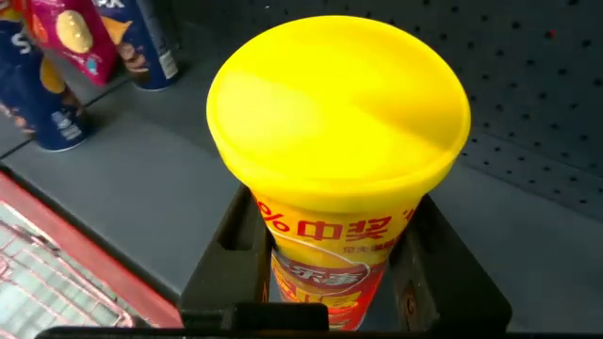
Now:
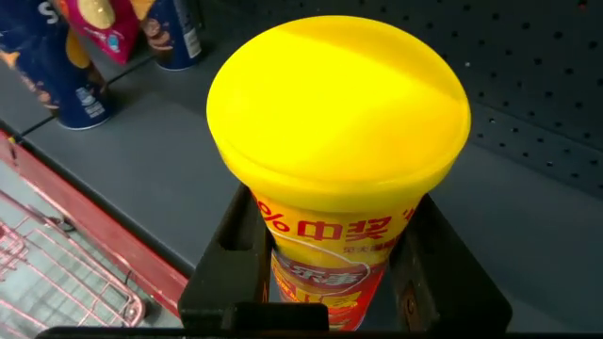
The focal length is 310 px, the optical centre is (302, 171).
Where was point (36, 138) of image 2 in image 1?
[13, 162]
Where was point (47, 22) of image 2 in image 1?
[20, 52]
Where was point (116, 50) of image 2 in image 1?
[94, 72]
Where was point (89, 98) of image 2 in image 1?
[64, 121]
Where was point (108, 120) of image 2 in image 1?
[85, 141]
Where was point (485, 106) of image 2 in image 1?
hidden
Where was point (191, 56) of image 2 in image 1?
[167, 76]
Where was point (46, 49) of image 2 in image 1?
[20, 77]
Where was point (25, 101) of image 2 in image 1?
[4, 125]
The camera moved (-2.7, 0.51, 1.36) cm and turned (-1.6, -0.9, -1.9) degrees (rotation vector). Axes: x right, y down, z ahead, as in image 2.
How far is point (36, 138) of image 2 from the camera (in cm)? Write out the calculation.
In image 1: (13, 162)
Lens distortion: small
With the camera's turn undone = (13, 162) rotated by (1.6, 0.9, 1.9) degrees = (22, 144)
Parallax in x = 22 - 36 = -14 px
Pixels from centre = 22 - 302 = -280 px
Depth = (focal length × move right - pixels from centre × move ahead) / parallax = (310 × (-2.7) - (-280) × 1.36) / (-14) = (-837 - (-380.8)) / (-14) = -456.2 / (-14) = 32.6 cm
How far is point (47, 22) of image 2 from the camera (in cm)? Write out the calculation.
In image 1: (20, 52)
Lens distortion: small
With the camera's turn undone = (20, 52) rotated by (1.6, 0.9, 1.9) degrees = (30, 34)
Parallax in x = 30 - 47 = -17 px
Pixels from centre = 30 - 302 = -272 px
Depth = (focal length × move right - pixels from centre × move ahead) / parallax = (310 × (-2.7) - (-272) × 1.36) / (-17) = (-837 - (-369.92)) / (-17) = -467.08 / (-17) = 27.5 cm
